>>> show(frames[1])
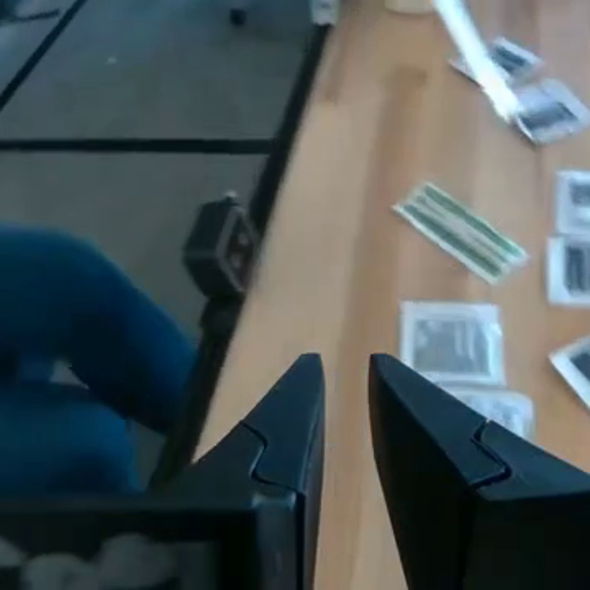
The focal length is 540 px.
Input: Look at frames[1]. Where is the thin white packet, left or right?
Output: Right
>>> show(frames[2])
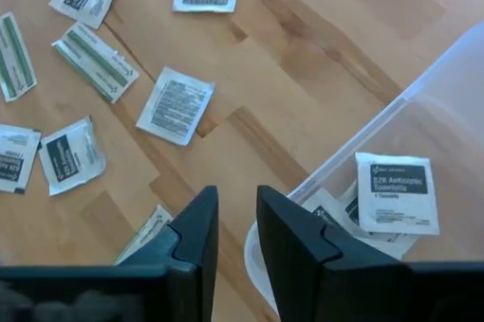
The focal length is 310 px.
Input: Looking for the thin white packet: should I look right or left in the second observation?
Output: Left
